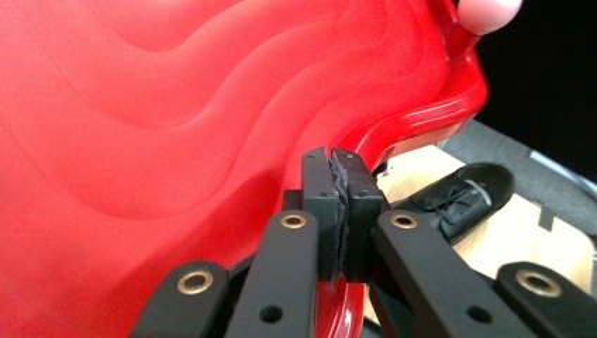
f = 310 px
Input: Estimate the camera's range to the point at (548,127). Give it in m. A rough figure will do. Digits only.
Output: 1.35
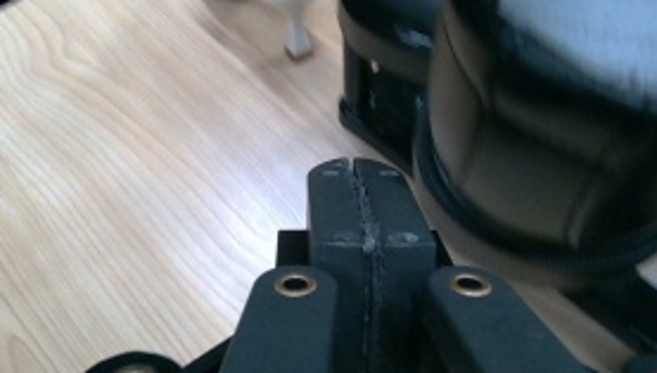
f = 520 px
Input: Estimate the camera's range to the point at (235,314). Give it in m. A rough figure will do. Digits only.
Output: 0.26
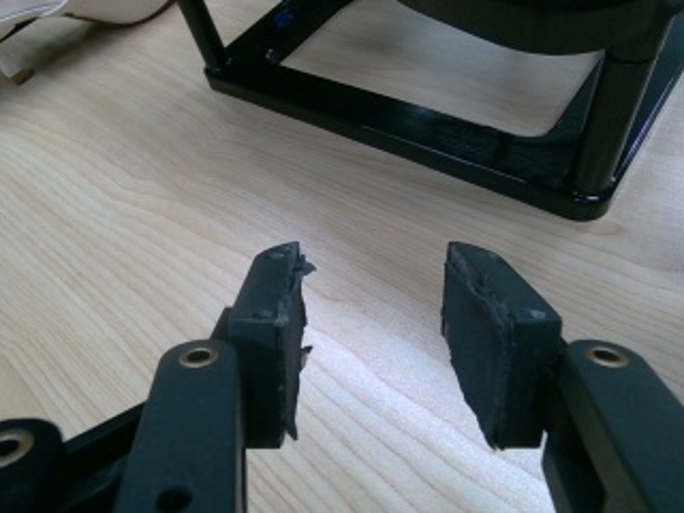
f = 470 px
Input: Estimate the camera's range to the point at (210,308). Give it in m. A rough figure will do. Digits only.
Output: 0.22
